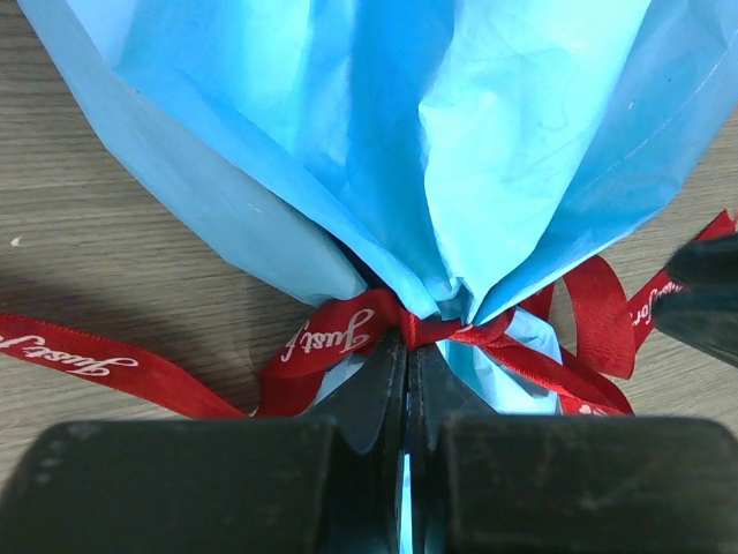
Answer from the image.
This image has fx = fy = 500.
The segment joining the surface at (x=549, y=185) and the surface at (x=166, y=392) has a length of 13cm.
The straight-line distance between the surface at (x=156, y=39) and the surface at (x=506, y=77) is 8cm.
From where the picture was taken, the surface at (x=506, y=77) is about 10cm away.
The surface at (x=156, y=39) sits 11cm from the camera.
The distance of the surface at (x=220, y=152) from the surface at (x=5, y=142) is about 8cm.
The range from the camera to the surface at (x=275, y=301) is 18cm.
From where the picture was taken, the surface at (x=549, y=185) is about 12cm away.
